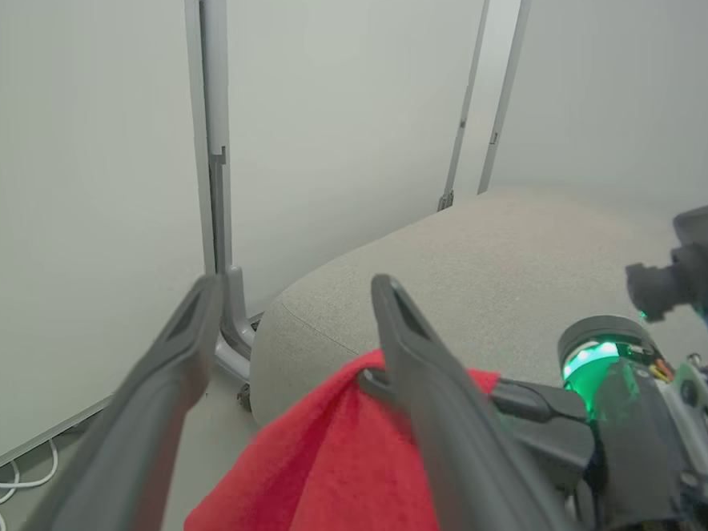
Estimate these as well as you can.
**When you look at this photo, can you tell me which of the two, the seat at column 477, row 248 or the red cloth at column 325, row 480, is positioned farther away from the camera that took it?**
the seat

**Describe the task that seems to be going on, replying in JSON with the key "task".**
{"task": "handling a red cloth with two robot grippers, perhaps to fold it or pass it over"}

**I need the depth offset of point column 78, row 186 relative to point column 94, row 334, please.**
-9.4 centimeters

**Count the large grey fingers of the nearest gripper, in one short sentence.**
The nearest gripper has two large grey fingers.

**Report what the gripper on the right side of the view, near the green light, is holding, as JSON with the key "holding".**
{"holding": "red cloth"}

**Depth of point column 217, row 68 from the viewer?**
64.5 centimeters

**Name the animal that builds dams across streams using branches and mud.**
The beaver

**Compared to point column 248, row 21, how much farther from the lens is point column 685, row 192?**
49.2 centimeters

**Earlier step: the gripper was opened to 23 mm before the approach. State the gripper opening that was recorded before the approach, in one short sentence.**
The gripper was opened to 23 mm.

